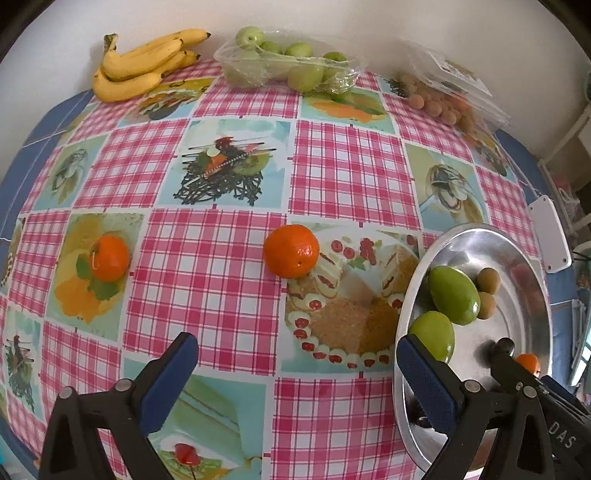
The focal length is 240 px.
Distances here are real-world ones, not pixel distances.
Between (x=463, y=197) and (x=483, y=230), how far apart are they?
0.234 ft

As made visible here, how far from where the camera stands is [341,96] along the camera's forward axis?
0.901 ft

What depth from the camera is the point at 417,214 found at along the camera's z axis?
205 mm

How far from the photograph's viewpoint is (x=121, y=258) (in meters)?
0.146

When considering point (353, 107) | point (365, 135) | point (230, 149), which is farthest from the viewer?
point (353, 107)

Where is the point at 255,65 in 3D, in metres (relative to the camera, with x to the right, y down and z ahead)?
(-0.045, -0.203, 0.219)

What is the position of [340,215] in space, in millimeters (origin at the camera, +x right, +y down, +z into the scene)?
(37, -21, 194)

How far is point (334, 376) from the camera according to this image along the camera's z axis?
142mm

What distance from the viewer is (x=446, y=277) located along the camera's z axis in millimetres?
150

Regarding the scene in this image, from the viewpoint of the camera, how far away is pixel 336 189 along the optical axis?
20.6 cm

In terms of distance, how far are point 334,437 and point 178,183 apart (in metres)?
0.245

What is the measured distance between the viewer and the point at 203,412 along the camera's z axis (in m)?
0.123

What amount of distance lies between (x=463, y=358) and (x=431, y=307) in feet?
0.203

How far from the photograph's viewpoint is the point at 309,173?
0.690 feet

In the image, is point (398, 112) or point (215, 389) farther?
point (398, 112)

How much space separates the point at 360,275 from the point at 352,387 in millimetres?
83

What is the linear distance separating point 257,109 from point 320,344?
24.6cm

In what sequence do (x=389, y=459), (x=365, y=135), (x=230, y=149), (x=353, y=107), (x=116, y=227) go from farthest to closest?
1. (x=353, y=107)
2. (x=365, y=135)
3. (x=230, y=149)
4. (x=116, y=227)
5. (x=389, y=459)

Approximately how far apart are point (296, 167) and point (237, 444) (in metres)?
0.231

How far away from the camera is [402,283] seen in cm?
17.5

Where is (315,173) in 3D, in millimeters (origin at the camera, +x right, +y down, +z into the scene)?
(18, -60, 211)

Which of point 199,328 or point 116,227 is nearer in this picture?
point 199,328
